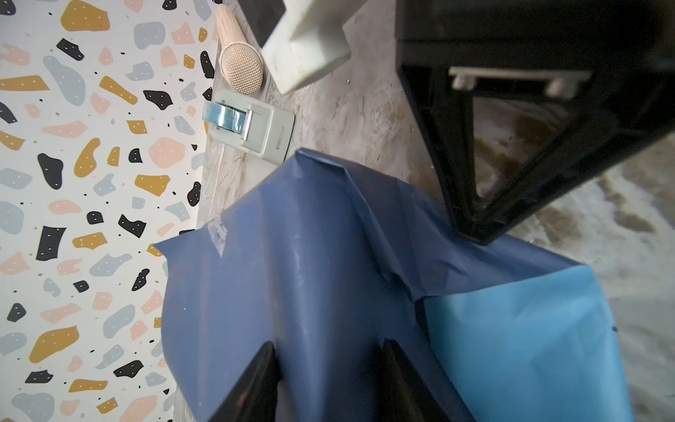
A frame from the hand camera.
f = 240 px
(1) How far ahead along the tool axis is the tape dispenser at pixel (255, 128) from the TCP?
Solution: Roughly 17.6cm ahead of the tips.
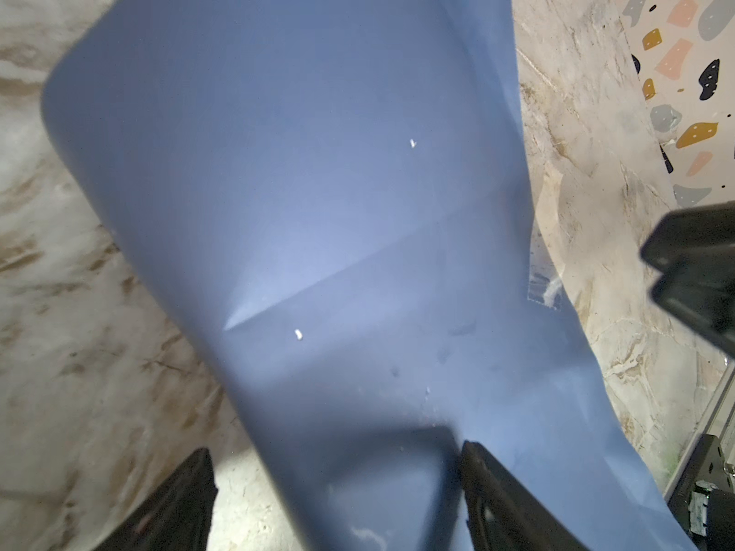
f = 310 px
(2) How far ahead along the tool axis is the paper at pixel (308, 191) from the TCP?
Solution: Roughly 1.6cm ahead of the tips.
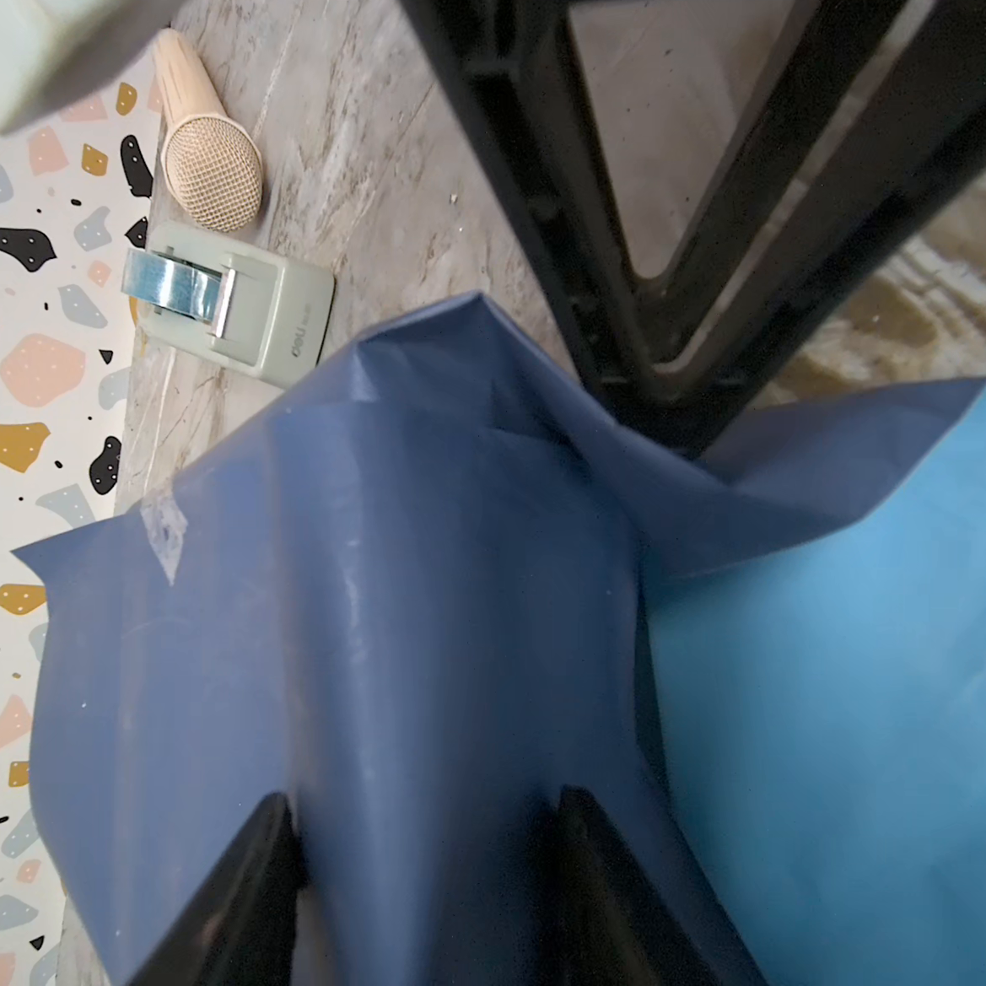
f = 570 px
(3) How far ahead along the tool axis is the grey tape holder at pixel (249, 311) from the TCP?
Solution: Roughly 18.0cm ahead of the tips.
